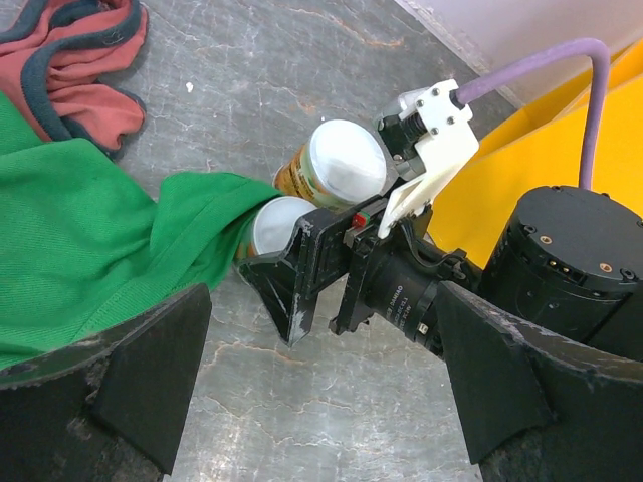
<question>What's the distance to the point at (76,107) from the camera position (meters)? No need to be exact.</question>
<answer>About 0.28 metres</answer>
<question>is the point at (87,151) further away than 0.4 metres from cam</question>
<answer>No</answer>
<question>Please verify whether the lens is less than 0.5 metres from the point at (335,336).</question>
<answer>Yes</answer>
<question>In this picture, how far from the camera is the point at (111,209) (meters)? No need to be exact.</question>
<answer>About 0.28 metres</answer>
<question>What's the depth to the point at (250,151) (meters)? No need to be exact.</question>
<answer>About 0.38 metres</answer>
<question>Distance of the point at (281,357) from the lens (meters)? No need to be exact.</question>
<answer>About 0.34 metres</answer>
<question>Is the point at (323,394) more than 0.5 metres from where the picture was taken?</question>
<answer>No</answer>
